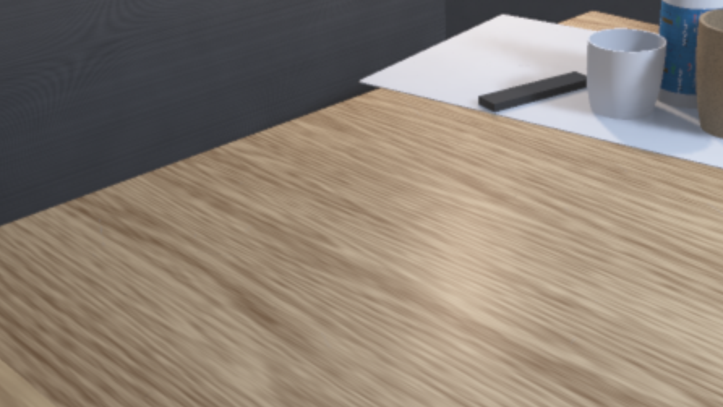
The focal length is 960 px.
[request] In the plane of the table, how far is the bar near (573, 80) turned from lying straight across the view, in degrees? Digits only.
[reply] 30
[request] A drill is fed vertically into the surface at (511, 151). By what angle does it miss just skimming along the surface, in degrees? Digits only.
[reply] 90
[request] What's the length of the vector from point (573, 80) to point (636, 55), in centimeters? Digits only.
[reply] 12.4
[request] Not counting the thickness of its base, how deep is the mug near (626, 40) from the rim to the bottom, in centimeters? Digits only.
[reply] 7.1
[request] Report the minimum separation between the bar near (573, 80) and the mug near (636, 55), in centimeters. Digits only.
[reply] 1.6
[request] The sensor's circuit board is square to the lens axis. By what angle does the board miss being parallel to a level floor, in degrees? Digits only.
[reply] 63
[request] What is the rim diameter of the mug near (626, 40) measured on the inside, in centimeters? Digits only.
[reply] 7.5
